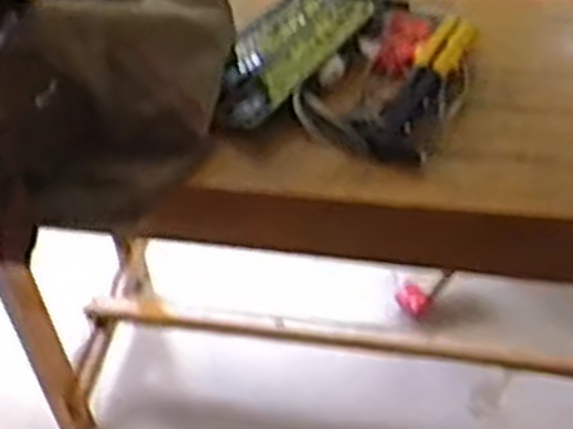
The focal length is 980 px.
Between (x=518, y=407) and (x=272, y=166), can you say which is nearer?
(x=272, y=166)

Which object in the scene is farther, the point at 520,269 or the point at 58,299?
the point at 58,299

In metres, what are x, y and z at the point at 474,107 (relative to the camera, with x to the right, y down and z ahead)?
(0.253, -0.144, 1.313)

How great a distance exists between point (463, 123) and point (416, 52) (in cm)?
13.8

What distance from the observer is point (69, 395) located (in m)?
1.702

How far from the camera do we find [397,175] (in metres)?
1.208

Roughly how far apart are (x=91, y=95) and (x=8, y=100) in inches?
3.76

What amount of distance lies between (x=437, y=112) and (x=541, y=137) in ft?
0.455

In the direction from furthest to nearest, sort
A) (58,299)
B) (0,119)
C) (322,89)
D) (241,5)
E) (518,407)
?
1. (58,299)
2. (518,407)
3. (241,5)
4. (322,89)
5. (0,119)

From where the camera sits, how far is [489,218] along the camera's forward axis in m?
1.160

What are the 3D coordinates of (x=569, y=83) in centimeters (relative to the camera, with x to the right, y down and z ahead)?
(38.4, -17.7, 131.9)

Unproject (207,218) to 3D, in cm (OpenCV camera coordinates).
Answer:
(-10.1, 0.5, 123.9)

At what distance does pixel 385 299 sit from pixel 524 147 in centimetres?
76.8

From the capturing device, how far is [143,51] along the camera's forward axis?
47.46 inches

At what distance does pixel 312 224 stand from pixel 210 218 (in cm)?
13.0

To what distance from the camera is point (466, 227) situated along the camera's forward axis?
119.1 cm

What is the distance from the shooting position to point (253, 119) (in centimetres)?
126.7

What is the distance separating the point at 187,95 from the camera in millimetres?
1239

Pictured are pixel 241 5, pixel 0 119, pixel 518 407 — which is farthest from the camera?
pixel 518 407

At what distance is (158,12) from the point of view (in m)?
1.220

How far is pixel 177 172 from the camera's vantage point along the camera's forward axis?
3.984ft

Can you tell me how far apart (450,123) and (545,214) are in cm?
18.0
